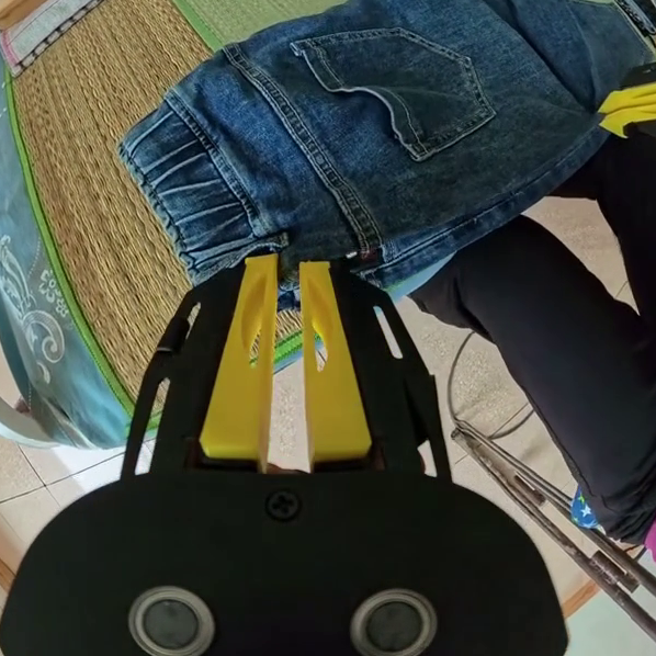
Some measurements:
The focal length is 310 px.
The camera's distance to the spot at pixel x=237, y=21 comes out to 27 centimeters.
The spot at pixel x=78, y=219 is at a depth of 28 centimeters.
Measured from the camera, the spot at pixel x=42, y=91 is 23 centimeters away.
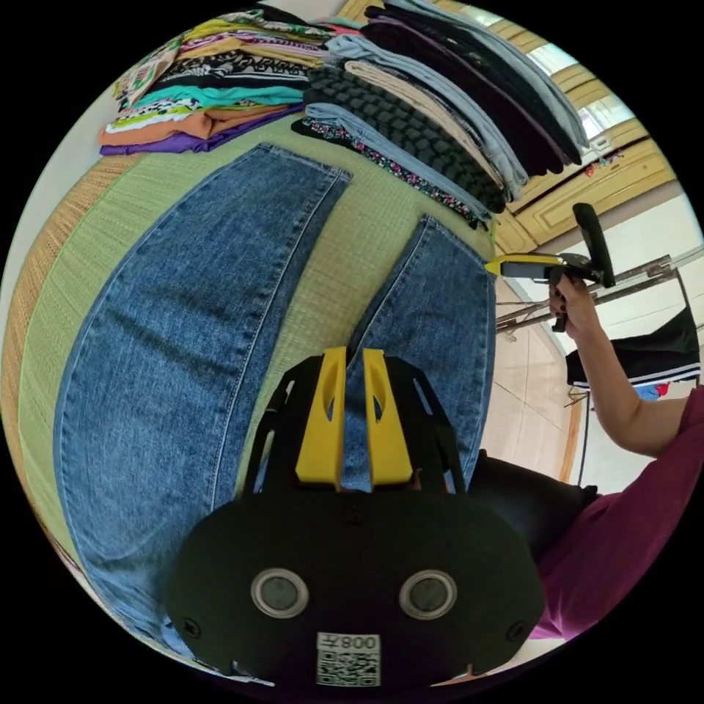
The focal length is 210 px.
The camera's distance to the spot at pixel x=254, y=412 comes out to 20 centimeters.
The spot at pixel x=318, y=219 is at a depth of 26 centimeters.
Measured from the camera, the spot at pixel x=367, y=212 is 30 centimeters away.
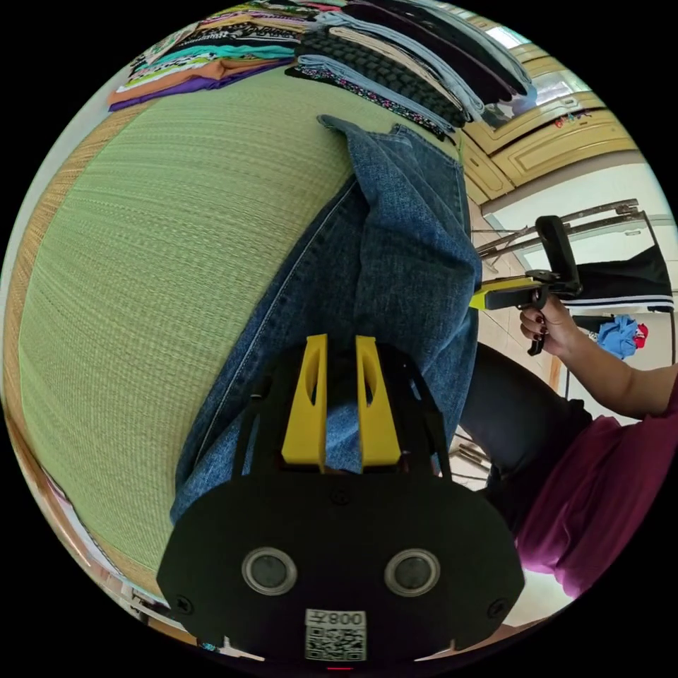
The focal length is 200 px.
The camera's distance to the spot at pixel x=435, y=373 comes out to 26 centimeters.
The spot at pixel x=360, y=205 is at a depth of 23 centimeters.
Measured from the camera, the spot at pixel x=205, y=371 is 19 centimeters away.
